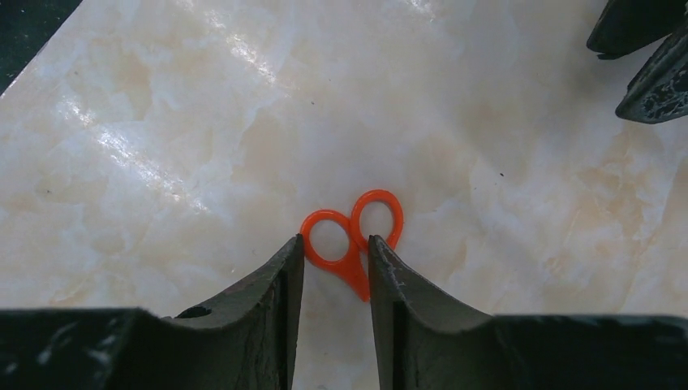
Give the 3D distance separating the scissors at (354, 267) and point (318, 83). about 8.0 centimeters
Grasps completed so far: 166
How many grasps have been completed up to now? So far, 166 grasps have been completed.
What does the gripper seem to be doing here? Picking up or putting down scissors
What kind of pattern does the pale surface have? Marble-like, with cream and tan patches
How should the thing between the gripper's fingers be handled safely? Hold the scissors by their handles and keep the blades closed and pointed away from people.
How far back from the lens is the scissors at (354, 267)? about 15.6 centimeters
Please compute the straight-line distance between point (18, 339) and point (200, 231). about 11.8 centimeters
